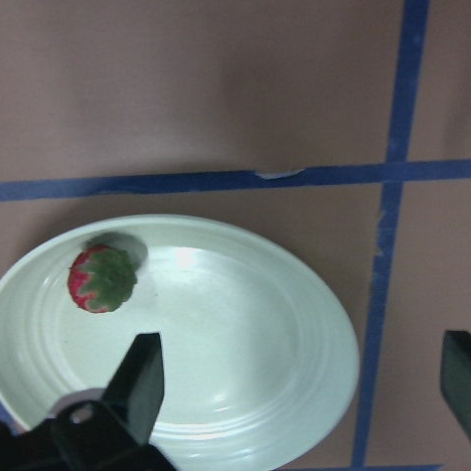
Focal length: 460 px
I need the width of the strawberry. Measure in cm. Number only. 3.0
Tell me the distance from the viewpoint to the strawberry. Measure in cm. Number only. 20.9
